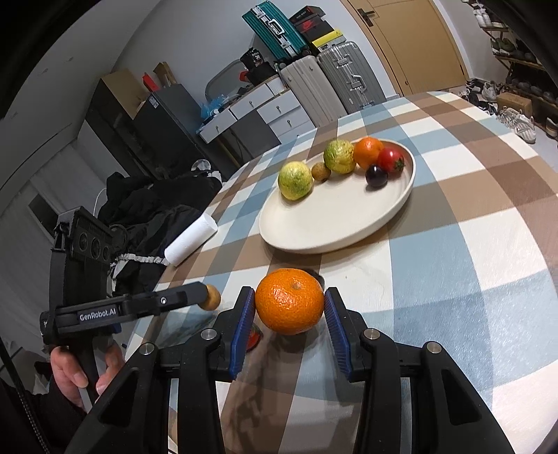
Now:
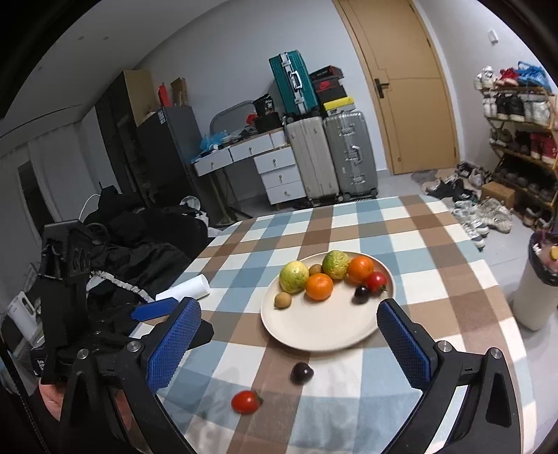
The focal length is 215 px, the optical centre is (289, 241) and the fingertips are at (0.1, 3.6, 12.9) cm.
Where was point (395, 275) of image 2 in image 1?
[414, 156]
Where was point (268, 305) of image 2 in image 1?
[268, 217]
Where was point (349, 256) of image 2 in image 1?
[353, 143]
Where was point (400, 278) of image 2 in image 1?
[421, 157]
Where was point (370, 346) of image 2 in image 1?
[397, 235]
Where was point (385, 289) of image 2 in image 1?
[403, 165]
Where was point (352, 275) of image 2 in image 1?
[360, 159]
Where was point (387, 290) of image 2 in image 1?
[407, 166]
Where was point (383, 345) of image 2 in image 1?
[413, 232]
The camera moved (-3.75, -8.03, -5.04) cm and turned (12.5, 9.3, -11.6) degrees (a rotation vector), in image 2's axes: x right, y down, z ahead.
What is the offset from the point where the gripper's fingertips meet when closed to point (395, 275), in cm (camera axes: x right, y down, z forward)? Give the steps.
Match in image 1: (414, 156)
Lens distortion: too large to triangulate
Depth ≈ 31.6 cm
Right of the camera ≈ 17.2 cm
Down from the camera ≈ 5.5 cm
Offset = (right, down, depth) − fingertips = (17.2, 5.5, 31.6) − (0.1, 3.6, 12.9) = (17.1, 1.9, 18.7) cm
Would the fingertips close on that exact spot? no
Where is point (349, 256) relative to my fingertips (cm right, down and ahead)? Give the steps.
Match in image 1: (353, 143)
Lens distortion: too large to triangulate
Depth ≈ 36.5 cm
Right of the camera ≈ 10.5 cm
Down from the camera ≈ 2.7 cm
Offset = (right, down, depth) − fingertips = (10.5, 2.7, 36.5) − (0.1, 3.6, 12.9) = (10.4, -0.9, 23.6) cm
Would the fingertips close on that exact spot? no
